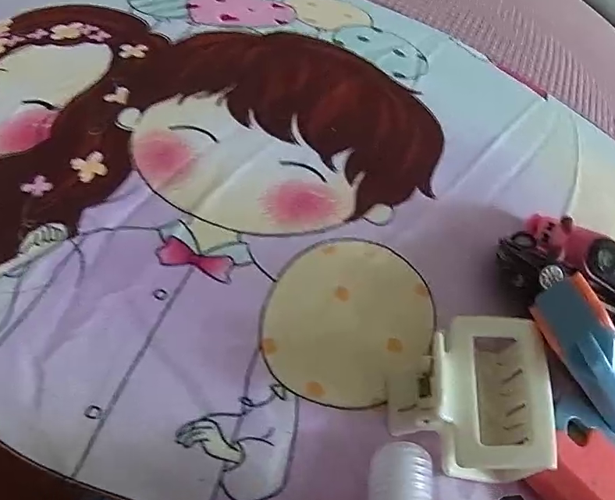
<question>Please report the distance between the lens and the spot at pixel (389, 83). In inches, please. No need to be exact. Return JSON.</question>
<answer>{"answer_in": 10}</answer>
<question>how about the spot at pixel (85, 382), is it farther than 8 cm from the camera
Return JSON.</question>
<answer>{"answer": true}</answer>
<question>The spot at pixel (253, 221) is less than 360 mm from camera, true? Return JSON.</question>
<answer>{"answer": true}</answer>
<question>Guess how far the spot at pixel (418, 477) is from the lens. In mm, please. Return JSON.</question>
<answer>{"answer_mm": 121}</answer>
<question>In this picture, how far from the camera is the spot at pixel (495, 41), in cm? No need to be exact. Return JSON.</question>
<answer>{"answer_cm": 36}</answer>
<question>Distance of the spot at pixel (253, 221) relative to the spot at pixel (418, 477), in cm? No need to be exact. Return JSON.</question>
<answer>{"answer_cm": 10}</answer>
